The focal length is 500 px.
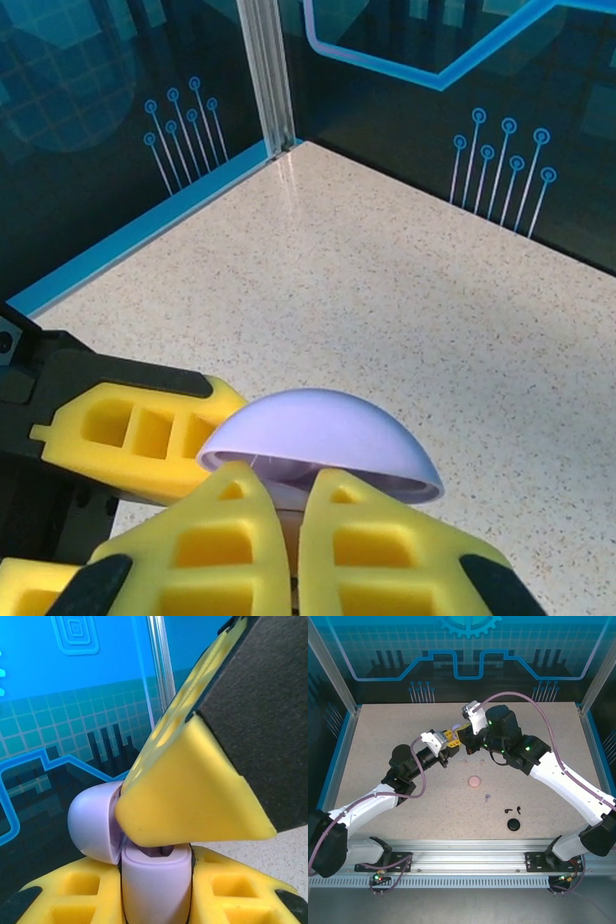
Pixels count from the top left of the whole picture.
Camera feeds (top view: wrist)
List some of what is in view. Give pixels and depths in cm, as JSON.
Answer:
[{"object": "lid", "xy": [323, 443], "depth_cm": 8.8}]

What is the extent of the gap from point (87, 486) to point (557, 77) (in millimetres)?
534

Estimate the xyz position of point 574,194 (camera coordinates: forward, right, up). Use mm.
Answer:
(541, 281, 120)

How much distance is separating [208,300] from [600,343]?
420 mm

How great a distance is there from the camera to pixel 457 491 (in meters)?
0.425

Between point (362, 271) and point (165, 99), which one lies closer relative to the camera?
point (362, 271)

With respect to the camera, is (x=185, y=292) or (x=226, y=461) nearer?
(x=226, y=461)

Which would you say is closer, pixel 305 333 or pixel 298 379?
pixel 298 379

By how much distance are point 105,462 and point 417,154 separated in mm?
636

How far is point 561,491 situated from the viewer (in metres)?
0.417

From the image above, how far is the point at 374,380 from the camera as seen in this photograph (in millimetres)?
503

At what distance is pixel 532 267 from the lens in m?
0.578

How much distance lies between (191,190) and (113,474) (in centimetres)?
71.1

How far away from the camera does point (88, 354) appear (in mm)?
114

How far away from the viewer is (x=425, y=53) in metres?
0.570

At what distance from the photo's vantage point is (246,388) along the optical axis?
512 mm

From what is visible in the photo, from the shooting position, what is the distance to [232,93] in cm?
75.0

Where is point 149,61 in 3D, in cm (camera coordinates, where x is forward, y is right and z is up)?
(63.6, -20.4, 31.7)
